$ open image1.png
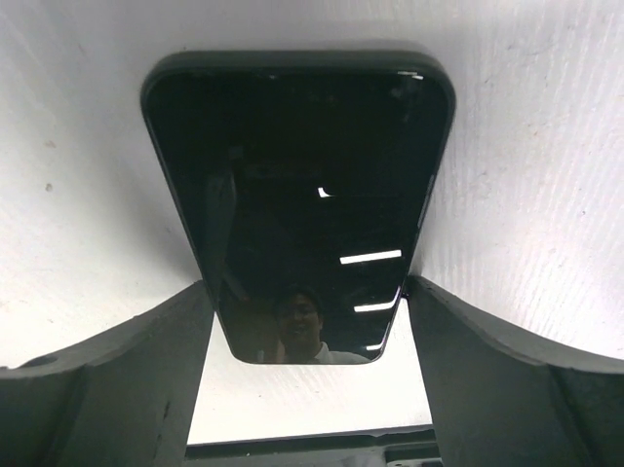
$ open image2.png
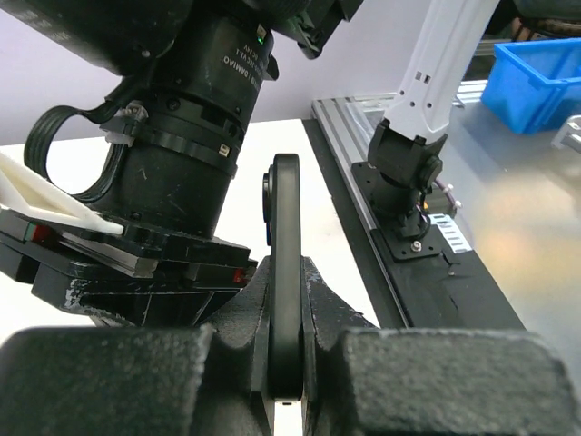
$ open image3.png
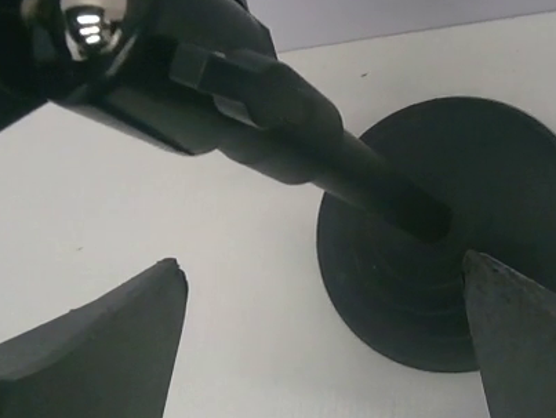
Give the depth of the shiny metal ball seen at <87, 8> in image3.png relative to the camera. 8.0 centimetres from the camera.
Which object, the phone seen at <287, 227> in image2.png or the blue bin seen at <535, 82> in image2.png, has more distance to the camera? The more distant is the blue bin.
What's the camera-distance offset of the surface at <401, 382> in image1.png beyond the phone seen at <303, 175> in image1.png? About 11.7 centimetres.
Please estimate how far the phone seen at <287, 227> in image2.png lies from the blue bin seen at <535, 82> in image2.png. ~70.3 centimetres
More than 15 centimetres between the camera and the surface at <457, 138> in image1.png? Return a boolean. false
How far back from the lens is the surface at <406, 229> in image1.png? Looks like 11.5 centimetres.
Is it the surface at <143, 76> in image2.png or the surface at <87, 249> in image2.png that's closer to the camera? Closer: the surface at <87, 249> in image2.png
